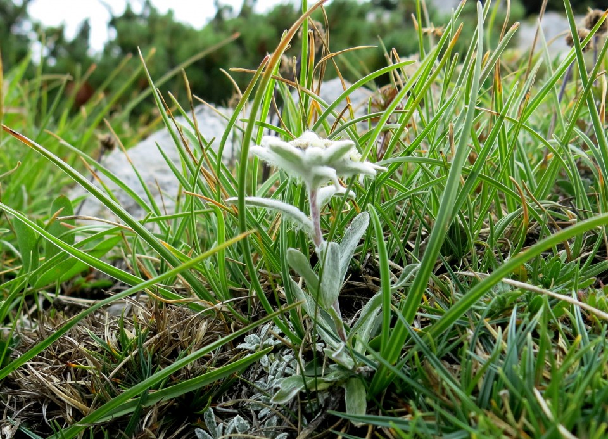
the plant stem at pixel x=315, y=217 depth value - 20cm
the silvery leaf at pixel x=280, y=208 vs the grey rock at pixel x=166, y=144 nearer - The silvery leaf
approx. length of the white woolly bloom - 4cm
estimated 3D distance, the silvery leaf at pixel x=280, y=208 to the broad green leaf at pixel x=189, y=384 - 6cm
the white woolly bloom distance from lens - 19cm
